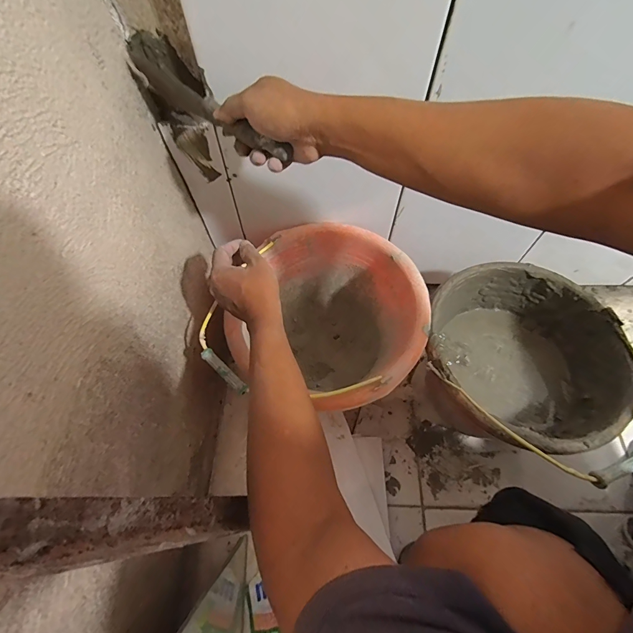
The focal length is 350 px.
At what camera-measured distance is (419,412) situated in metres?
0.634

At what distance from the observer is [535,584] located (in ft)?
0.608

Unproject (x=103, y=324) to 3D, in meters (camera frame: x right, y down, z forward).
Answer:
(-0.209, 0.008, 0.343)

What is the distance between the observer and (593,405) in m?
0.493

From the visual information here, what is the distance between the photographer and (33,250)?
10.37 inches

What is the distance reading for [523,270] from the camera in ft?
1.809

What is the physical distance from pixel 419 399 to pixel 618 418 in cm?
27.8

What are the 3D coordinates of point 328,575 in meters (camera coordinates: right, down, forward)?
(0.007, 0.163, 0.221)

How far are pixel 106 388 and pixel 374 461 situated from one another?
1.344 ft

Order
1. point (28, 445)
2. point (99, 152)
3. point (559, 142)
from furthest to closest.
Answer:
point (99, 152)
point (28, 445)
point (559, 142)

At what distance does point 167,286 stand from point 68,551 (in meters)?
0.356

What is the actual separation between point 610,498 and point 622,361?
247 millimetres

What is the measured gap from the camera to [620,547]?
53.7 centimetres

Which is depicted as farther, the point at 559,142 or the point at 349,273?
the point at 349,273

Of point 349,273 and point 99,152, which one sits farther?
point 349,273

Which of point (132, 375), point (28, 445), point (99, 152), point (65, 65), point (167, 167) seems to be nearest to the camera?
point (28, 445)

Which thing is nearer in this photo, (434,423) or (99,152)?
(99,152)

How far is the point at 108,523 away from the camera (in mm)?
179

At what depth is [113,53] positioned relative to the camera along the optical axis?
0.352 meters

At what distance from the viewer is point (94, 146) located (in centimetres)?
33.0

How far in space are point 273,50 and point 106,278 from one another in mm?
380

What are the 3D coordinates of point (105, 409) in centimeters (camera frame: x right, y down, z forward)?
(-20.9, 9.3, 34.8)

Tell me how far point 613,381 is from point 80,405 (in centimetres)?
64.8
